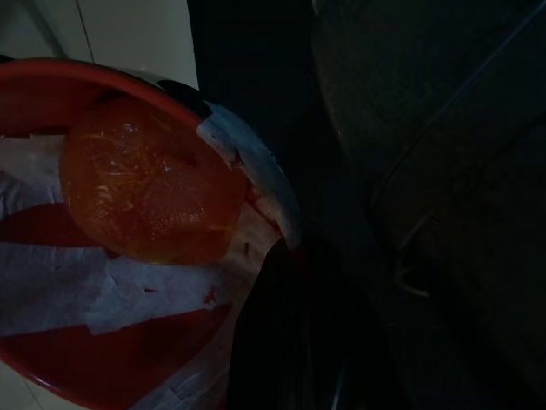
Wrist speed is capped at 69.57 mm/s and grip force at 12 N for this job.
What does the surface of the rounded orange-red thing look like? It is glossy, with thin lighter orange streaks.
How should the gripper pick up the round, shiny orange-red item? Grip it gently and lift slowly, since it looks wet and could be soft or slippery.
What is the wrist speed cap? 69.57 mm/s
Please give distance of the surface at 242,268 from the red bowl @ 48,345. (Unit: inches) 3.2
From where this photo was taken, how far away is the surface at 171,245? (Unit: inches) 5.1
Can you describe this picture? A dim view looks down at a red bowl-like container holding a shiny, rounded orange-red item and pale, paper-like strips, with dark surfaces to the right.
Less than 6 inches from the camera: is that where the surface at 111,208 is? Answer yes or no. yes
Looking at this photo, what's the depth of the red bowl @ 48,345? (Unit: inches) 5.3
